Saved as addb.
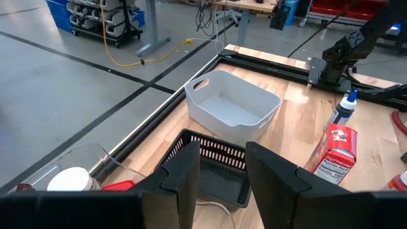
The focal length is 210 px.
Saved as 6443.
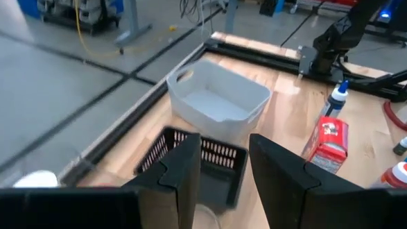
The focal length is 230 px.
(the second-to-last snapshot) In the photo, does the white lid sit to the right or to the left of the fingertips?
left
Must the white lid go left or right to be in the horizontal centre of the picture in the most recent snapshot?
right
